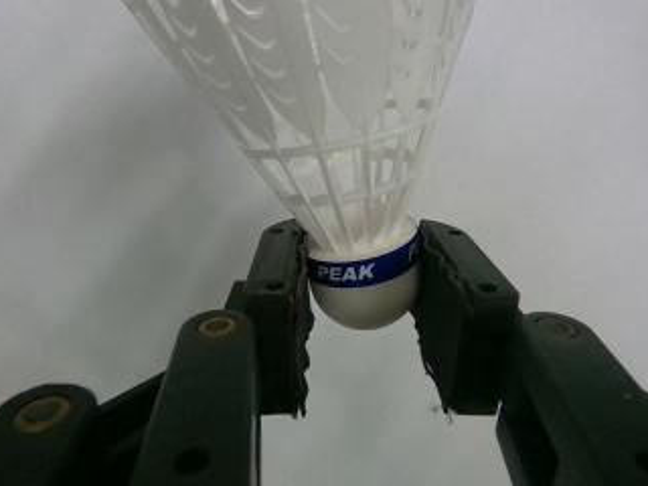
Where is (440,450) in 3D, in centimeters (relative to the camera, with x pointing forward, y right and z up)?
(19.6, 5.2, -9.3)

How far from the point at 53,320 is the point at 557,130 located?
0.22 metres

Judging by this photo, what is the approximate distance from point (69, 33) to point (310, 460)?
0.629ft

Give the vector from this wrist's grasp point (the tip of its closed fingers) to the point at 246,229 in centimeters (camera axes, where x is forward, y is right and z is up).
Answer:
(6.0, -3.9, 1.3)

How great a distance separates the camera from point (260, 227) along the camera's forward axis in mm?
174

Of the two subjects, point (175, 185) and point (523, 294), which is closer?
point (175, 185)

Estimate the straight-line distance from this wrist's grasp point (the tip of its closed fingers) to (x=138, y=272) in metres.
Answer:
0.10

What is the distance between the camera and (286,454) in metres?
0.18

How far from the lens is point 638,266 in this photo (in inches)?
8.02

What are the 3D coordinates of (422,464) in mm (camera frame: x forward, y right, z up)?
(196, 44, -99)

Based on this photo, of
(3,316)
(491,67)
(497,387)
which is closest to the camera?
(497,387)

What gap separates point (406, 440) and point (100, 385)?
0.424 ft

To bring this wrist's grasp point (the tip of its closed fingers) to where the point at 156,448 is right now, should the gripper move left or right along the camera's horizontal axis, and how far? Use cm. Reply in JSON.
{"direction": "left", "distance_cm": 2.7}

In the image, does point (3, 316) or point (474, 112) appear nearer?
point (3, 316)

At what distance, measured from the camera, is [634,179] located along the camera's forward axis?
0.20 meters

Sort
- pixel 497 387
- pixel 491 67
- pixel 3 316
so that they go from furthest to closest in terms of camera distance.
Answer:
pixel 491 67 → pixel 3 316 → pixel 497 387

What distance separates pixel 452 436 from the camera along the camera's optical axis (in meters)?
0.20

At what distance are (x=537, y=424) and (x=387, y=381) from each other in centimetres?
12.7

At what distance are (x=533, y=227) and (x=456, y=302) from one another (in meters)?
0.14

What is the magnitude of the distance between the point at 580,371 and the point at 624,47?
194mm

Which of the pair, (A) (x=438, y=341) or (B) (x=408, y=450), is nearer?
(A) (x=438, y=341)

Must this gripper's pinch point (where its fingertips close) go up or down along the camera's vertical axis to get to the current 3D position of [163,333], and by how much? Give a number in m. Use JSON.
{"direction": "down", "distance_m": 0.028}

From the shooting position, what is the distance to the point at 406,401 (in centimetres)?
19.1

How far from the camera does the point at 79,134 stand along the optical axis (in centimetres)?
16.0

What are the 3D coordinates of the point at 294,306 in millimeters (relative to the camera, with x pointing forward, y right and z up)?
(79, -5, -11)

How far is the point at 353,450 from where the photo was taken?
0.19 metres

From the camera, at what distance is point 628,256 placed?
0.20m
